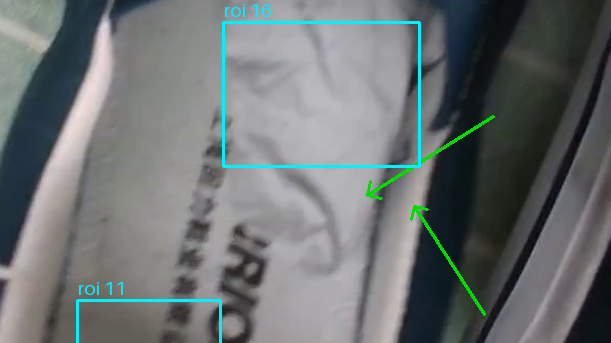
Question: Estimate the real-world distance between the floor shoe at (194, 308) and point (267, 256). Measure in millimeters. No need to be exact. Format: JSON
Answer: {"answer_mm": 17}

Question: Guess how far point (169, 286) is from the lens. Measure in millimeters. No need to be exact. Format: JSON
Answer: {"answer_mm": 179}

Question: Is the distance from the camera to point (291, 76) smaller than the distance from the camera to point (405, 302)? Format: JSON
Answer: {"answer": false}

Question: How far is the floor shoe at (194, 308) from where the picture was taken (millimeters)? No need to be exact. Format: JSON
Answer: {"answer_mm": 179}

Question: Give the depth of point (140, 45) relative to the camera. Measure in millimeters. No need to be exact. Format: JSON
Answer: {"answer_mm": 173}

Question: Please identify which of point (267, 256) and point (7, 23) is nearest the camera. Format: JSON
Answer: {"answer": "point (267, 256)"}

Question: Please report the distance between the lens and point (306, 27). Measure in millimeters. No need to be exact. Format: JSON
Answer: {"answer_mm": 165}

